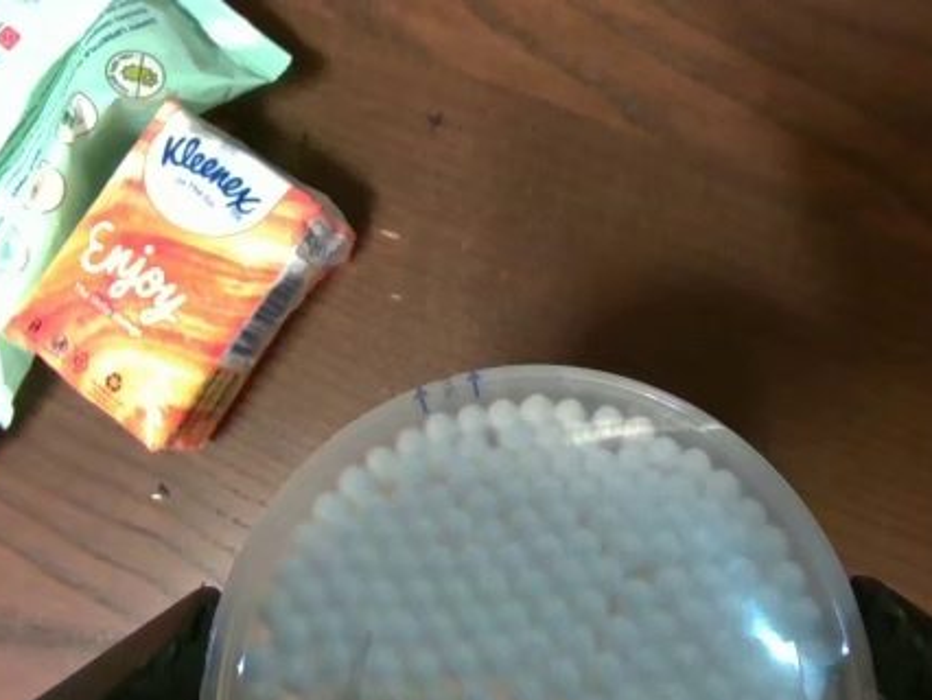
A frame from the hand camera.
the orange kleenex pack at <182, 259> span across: 7.2 cm
